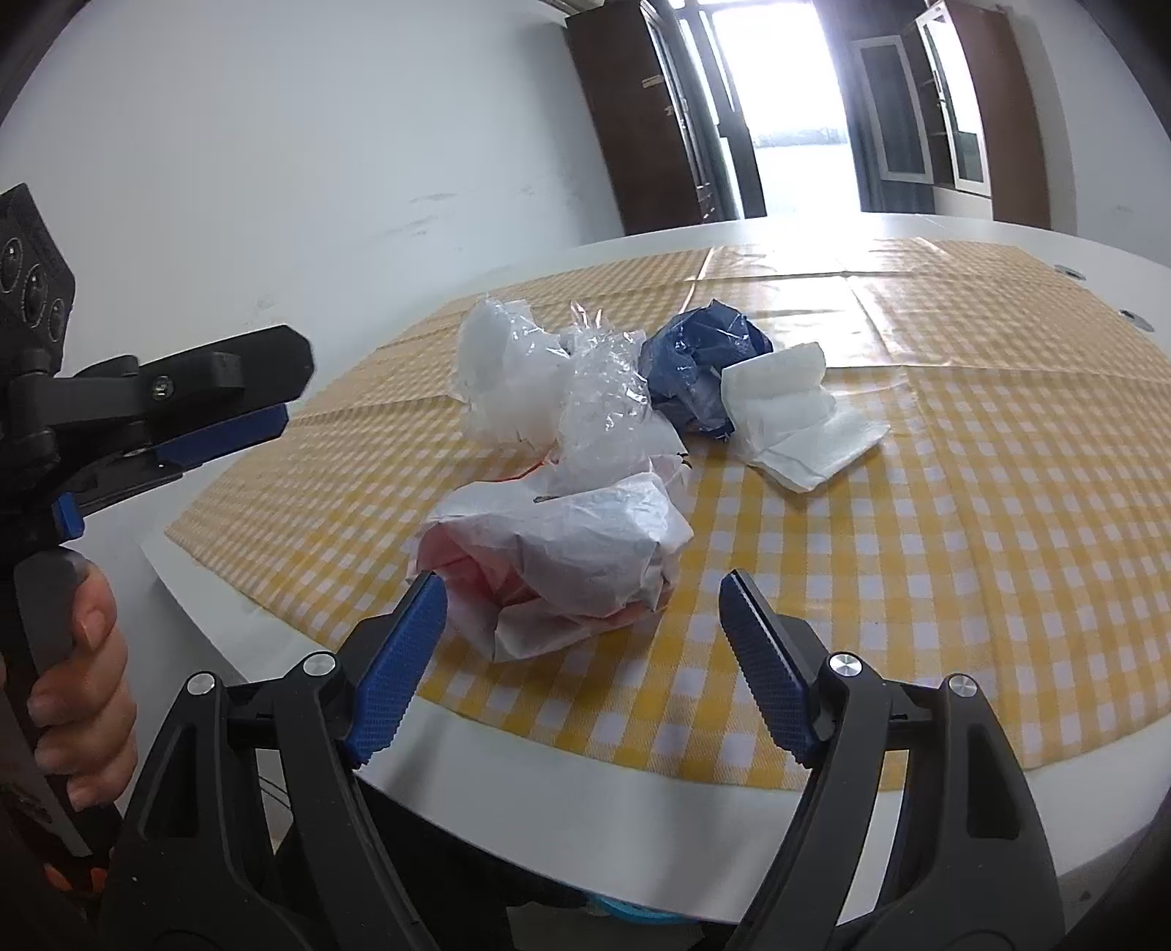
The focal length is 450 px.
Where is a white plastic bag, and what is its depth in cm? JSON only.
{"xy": [506, 381], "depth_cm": 25.3}
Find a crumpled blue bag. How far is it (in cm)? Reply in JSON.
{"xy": [702, 365], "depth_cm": 24.2}
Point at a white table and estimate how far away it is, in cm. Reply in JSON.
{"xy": [555, 767], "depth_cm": 12.8}
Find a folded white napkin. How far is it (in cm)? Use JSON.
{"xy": [797, 417], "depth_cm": 22.9}
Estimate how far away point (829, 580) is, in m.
0.157
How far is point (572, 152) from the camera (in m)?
1.715
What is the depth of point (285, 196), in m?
0.650
